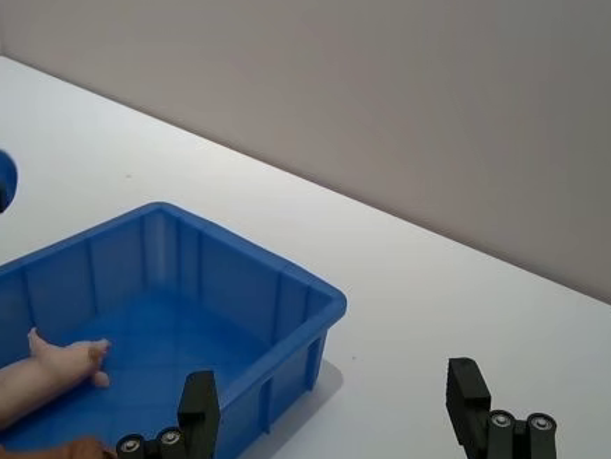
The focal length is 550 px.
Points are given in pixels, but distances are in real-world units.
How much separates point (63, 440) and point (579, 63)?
469 mm

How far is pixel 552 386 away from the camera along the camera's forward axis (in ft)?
1.31

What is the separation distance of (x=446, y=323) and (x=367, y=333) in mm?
72

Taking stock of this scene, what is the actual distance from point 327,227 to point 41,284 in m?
0.28

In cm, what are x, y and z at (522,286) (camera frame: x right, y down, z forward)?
(20.3, 5.3, 51.0)

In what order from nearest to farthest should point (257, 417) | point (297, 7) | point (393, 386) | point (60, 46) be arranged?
1. point (257, 417)
2. point (393, 386)
3. point (297, 7)
4. point (60, 46)

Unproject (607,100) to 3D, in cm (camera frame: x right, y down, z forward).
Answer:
(24.9, -10.7, 44.8)

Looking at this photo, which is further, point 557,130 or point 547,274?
point 547,274

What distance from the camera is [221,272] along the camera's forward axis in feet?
1.33

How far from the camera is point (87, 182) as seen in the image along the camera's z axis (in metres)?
0.59

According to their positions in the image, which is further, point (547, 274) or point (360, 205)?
point (360, 205)

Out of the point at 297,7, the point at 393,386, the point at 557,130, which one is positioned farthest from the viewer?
the point at 297,7

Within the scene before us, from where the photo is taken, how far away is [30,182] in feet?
1.89

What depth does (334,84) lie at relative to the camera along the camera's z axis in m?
0.59

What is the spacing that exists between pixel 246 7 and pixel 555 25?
1.069 ft

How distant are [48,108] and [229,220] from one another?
0.36 meters

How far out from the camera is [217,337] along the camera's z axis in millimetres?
405

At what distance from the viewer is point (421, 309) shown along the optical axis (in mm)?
463

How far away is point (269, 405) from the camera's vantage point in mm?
319

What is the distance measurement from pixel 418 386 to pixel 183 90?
1.637 feet

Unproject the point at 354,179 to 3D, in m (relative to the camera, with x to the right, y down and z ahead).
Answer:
(0.055, -0.055, 0.620)

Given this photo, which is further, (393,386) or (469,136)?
(469,136)

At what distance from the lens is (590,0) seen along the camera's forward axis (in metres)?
0.43
